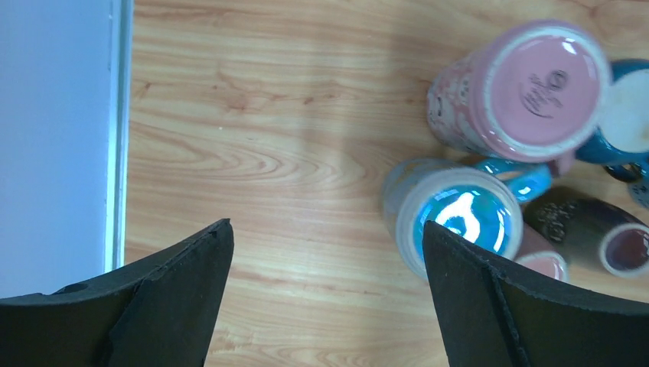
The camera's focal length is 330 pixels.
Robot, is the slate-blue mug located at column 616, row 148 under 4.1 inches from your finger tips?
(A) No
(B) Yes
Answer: A
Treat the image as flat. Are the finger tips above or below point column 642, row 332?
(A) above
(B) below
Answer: A
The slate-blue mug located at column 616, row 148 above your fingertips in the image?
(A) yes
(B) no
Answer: A
